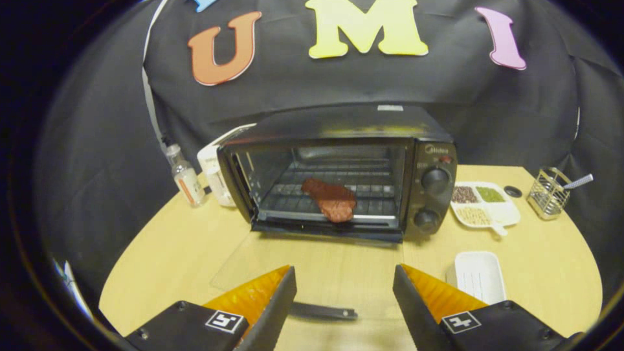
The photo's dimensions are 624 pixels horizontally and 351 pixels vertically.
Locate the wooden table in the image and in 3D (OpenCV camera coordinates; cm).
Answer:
[186, 256], at (-26.9, 17.9, 34.0)

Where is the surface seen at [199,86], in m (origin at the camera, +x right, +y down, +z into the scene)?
(-0.445, -0.385, 0.629)

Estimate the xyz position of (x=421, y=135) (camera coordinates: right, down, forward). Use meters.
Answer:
(0.124, -0.055, 0.213)

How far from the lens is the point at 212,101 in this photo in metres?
0.654

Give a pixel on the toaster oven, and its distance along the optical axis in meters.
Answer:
(342, 171), 0.460 meters

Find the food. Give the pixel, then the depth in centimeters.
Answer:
(331,199), 33.6 centimeters

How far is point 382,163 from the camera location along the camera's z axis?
18.23 inches

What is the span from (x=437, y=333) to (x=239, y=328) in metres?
0.084

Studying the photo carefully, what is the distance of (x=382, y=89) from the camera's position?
537mm

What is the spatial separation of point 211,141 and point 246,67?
0.336m

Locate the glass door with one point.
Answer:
[310, 269]

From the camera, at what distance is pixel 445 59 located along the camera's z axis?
1.415ft

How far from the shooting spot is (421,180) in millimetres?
233

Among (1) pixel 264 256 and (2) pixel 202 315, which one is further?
(1) pixel 264 256

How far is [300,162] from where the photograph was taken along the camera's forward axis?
520 mm

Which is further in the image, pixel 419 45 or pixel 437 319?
pixel 419 45

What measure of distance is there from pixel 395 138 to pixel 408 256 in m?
0.209

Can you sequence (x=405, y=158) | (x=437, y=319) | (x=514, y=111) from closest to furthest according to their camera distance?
1. (x=437, y=319)
2. (x=405, y=158)
3. (x=514, y=111)

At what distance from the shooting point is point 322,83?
22.54 inches

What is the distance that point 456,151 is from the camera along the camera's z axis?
196 mm

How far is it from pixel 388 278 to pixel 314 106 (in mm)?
556
